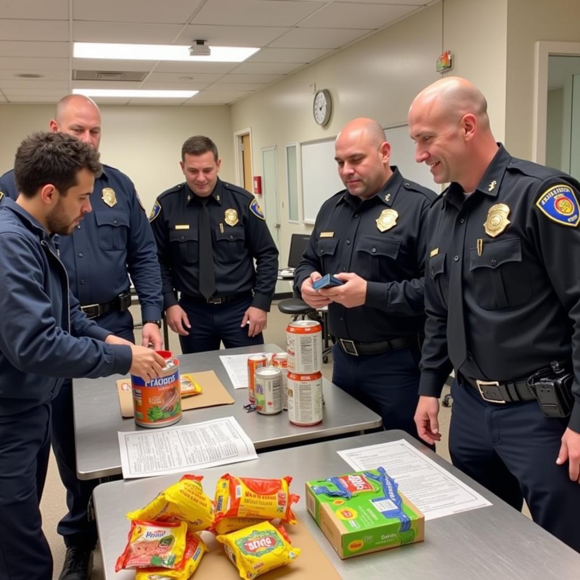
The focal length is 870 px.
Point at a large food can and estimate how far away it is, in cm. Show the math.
Pixel: (158, 395)
Edge pixels: (148, 426), (171, 353)
Size in the image = sqrt((171 - 148)^2 + (426 - 353)^2) = 77 px
True size ≈ 20.5 cm
Depth = focal length * true size / size in the image = 870 * 20.5 / 77 = 231.6 cm
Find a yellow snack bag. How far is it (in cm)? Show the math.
Pixel: (179, 505)
Edge pixels: (127, 514), (211, 501)
Size in the image = sqrt((211 - 127)^2 + (514 - 501)^2) = 85 px
True size ≈ 17.3 cm
Depth = focal length * true size / size in the image = 870 * 17.3 / 85 = 177.1 cm
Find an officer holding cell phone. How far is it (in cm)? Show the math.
Pixel: (371, 273)
Edge pixels: (359, 118), (385, 427)
Size in the image = sqrt((385 - 359)^2 + (427 - 118)^2) = 310 px
True size ≈ 97.9 cm
Depth = focal length * true size / size in the image = 870 * 97.9 / 310 = 274.8 cm
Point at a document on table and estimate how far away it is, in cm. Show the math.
Pixel: (417, 478)
Edge pixels: (337, 452), (490, 505)
Size in the image = sqrt((490 - 337)^2 + (505 - 452)^2) = 162 px
True size ≈ 37.8 cm
Depth = focal length * true size / size in the image = 870 * 37.8 / 162 = 203.0 cm
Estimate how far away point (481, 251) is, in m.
2.186
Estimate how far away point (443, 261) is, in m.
2.319
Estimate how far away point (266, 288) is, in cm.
360.5
